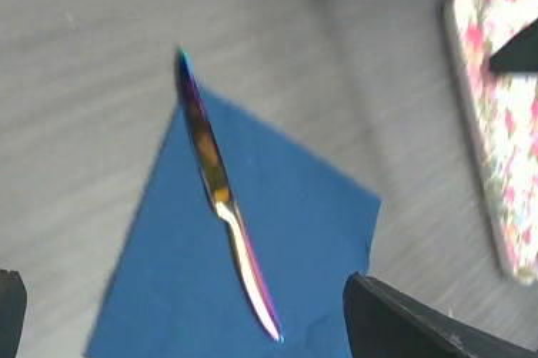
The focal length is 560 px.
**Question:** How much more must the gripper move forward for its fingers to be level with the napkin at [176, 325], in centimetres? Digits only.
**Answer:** 9.8

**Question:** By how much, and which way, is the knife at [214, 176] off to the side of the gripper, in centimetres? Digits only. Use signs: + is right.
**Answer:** +1.8

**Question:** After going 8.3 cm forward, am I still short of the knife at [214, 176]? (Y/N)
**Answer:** Y

